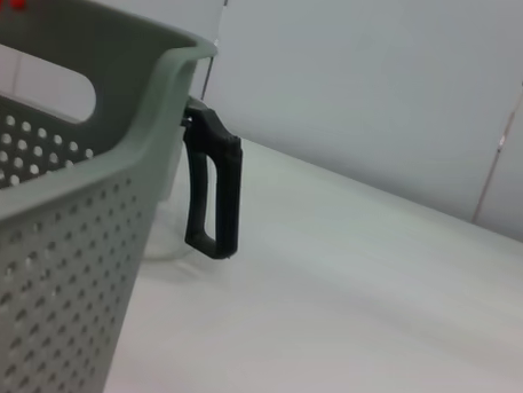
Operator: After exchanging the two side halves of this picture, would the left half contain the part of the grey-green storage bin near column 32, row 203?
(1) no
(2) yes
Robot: 1
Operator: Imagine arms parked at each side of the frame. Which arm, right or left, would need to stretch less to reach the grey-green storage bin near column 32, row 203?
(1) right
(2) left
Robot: 2
